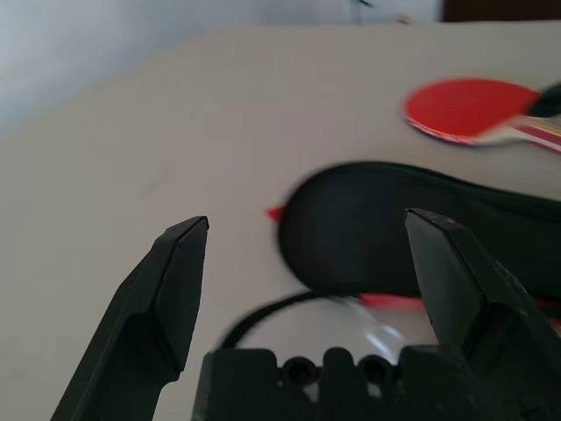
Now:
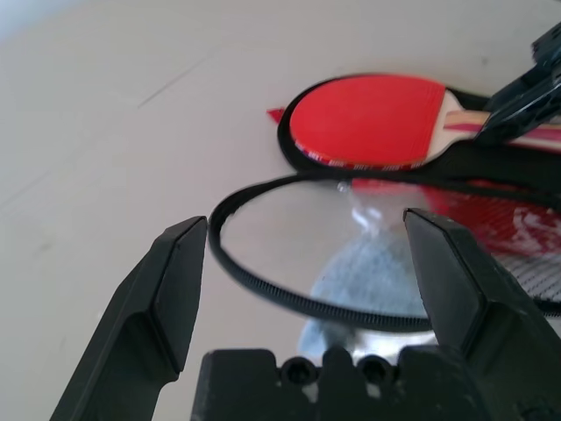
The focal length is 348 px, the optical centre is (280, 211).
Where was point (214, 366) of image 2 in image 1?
on the gripper
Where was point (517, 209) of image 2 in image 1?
hidden
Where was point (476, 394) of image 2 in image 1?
on the gripper
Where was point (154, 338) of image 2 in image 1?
on the gripper
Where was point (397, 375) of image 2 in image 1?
on the gripper
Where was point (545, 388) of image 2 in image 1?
on the gripper
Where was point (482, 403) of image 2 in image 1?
on the gripper
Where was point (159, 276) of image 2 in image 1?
on the gripper
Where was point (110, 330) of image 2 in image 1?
on the gripper
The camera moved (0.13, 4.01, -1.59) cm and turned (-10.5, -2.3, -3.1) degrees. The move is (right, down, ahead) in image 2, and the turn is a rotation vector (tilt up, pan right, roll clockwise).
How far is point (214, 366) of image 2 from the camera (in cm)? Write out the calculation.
Same point in image 1: it moves with the camera, so can't triangulate
Depth by eye ≈ 6.2 cm
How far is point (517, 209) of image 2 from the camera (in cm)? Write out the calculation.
Same point in image 1: hidden, so can't triangulate
Depth by eye ≈ 26.2 cm
